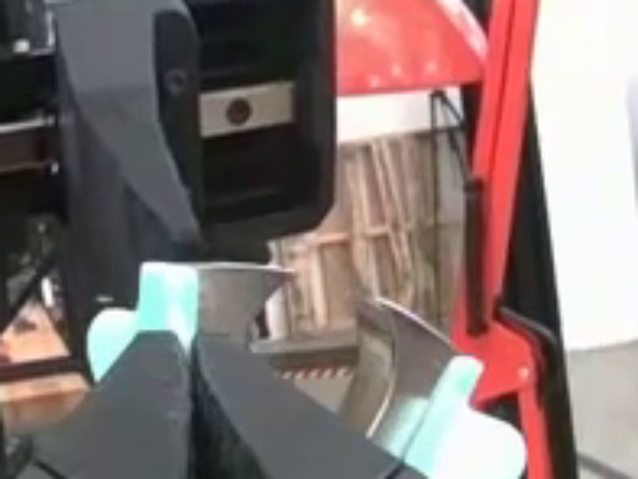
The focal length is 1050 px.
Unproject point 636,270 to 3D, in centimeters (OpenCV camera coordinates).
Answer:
(133.2, 12.6, 495.2)

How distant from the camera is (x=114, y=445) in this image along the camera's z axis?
0.077 meters

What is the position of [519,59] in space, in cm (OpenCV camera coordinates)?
(10.2, -9.6, 58.6)

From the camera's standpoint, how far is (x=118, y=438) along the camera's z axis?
0.078 meters

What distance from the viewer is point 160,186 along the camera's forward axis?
16.0cm

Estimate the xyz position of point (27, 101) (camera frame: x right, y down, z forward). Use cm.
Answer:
(-6.2, -2.9, 21.5)

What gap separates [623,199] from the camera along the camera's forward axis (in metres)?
4.891

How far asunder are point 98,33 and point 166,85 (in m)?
0.018

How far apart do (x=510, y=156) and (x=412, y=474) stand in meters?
0.533

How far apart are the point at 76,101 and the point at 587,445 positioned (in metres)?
3.802

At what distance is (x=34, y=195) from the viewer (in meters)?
0.220

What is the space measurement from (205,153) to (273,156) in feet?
0.053

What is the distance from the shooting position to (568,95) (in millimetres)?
4757

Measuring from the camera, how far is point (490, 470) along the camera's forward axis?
5.37 inches

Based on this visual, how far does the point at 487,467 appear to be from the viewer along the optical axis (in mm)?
136

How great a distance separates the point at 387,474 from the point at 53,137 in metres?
0.153

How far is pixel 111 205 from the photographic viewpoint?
173mm
